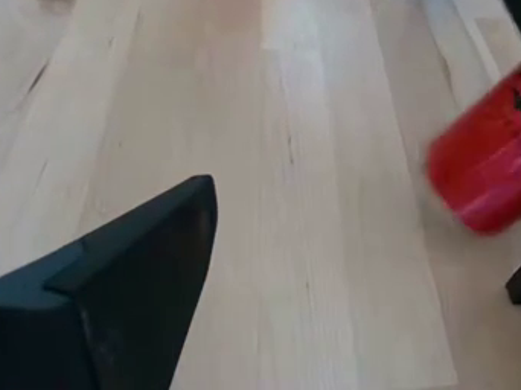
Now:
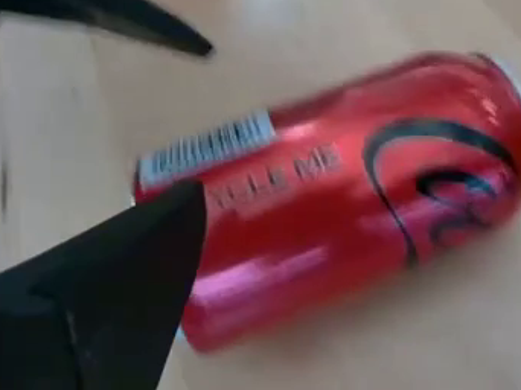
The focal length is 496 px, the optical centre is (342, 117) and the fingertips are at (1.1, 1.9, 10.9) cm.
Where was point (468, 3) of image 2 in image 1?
[384, 103]
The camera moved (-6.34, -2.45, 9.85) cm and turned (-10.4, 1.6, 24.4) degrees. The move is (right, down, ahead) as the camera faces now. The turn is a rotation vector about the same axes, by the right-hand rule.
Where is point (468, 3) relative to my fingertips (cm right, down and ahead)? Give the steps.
Match in image 1: (384, 103)
Lens distortion: small
With the camera's turn undone = (384, 103) rotated by (10.4, -1.6, -24.4) degrees = (342, 1)
Shift in x = 342 - 468 = -126 px
Pixels from centre = 342 - 342 = 0 px
Depth = (focal length * move right - pixels from centre * move ahead) / shift = (496 * (-6.34) - 0 * 9.85) / (-126) = (-3144.64 - 0) / (-126) = -3144.64 / (-126) = 25.0 cm
Right of the camera = (x - centre x) * depth / focal length = (468 - 342) * 25.0 / 496 = 6.4 cm
Down from the camera = (y - centre y) * depth / focal length = (3 - 117) * 25.0 / 496 = -5.7 cm
Offset = (right, down, depth) - fingertips = (6.4, -5.7, 25.0) - (1.1, 1.9, 10.9) = (5.3, -7.6, 14.1) cm
Between the fingers? no
